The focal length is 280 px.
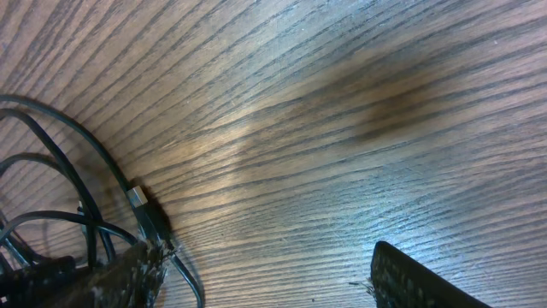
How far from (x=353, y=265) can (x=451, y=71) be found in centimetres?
10.8

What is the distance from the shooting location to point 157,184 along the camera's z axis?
0.17 m

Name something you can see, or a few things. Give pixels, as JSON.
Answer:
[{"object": "cable plug", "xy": [144, 205]}]

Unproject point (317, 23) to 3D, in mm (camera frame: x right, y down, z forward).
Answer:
(20, -56, 119)

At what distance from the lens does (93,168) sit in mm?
188

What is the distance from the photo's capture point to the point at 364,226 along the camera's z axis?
0.472 feet

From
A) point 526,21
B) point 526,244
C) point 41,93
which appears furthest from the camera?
point 41,93

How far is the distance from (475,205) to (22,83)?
10.67 inches

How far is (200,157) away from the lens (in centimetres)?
15.9

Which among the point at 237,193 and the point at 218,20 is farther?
the point at 237,193

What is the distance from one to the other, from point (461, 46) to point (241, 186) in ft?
0.40

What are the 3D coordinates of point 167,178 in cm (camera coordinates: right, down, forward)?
(-6.4, 1.6, 17.1)

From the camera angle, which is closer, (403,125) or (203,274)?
(403,125)

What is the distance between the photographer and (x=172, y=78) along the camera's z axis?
5.81 inches

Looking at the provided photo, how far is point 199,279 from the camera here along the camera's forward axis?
194 mm

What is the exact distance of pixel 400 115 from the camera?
0.12 meters

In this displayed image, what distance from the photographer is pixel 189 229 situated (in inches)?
7.10

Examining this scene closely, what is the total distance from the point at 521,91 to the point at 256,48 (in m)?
0.11
